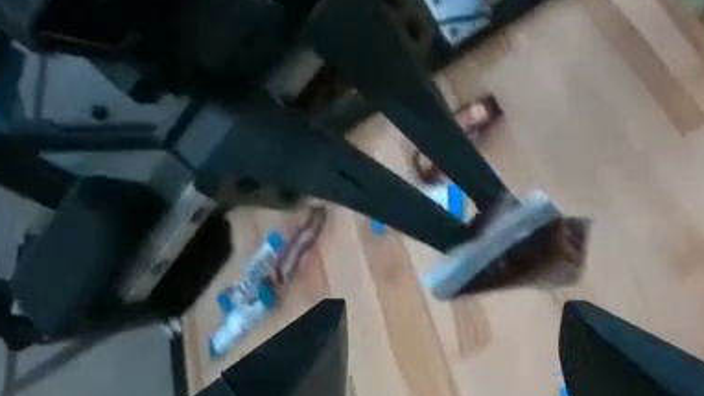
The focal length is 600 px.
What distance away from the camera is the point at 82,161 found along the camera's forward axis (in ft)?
2.01

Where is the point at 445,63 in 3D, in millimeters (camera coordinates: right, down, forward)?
(95, -135, 605)

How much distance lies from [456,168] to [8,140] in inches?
21.07

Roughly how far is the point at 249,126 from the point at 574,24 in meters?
0.47

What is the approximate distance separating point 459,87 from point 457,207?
137 mm

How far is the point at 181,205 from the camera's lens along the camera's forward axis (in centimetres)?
17.3

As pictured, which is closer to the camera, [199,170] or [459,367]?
[199,170]

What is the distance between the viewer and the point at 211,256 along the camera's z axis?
0.21m

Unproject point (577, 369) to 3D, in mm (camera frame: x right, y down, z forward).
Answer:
(36, 28, 92)

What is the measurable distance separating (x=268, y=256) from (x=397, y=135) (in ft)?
0.59

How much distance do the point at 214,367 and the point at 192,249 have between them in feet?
1.46

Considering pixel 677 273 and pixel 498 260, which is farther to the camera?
pixel 677 273

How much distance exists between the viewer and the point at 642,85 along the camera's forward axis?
47.6 cm

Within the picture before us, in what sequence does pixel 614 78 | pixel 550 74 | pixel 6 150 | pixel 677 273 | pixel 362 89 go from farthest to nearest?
pixel 6 150, pixel 550 74, pixel 614 78, pixel 677 273, pixel 362 89

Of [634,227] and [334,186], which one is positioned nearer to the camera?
[334,186]

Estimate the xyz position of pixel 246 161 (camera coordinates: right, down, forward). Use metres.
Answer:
(-0.026, -0.009, 0.153)

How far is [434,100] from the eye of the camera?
0.15 meters

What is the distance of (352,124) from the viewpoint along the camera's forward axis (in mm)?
641

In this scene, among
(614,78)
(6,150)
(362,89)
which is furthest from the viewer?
(6,150)

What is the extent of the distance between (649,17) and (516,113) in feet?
0.45

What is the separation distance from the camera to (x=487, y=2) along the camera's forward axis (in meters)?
0.59

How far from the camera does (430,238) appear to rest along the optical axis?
0.15 m

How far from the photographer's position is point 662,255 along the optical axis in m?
0.41
